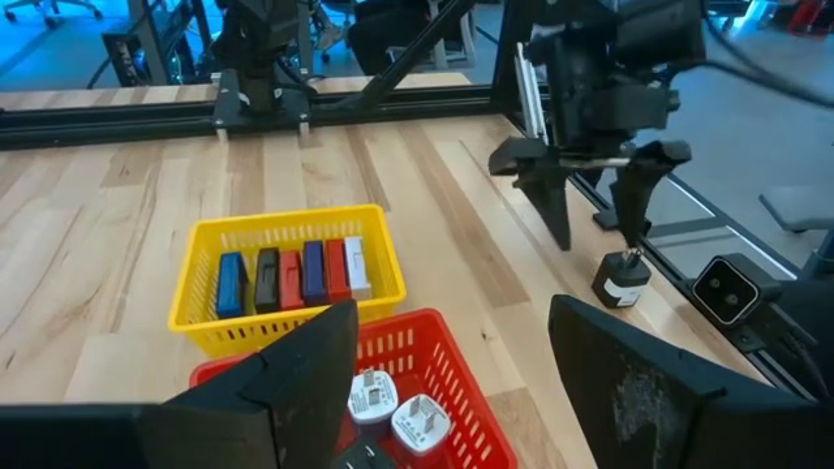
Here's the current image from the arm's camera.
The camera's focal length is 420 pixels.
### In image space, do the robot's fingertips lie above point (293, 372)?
Yes.

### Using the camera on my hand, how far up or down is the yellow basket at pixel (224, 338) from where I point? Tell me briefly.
Target offset 10.0 cm down.

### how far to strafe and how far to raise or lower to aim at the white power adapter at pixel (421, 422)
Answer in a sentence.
Translate 0.9 cm to the left and 12.8 cm down.

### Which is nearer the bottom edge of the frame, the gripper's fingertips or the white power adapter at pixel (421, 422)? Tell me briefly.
The white power adapter at pixel (421, 422) is closer to the bottom edge than the gripper's fingertips.

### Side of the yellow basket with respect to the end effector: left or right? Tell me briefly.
Left!

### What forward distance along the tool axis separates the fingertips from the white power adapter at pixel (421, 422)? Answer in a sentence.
The white power adapter at pixel (421, 422) is 9.6 cm ahead.

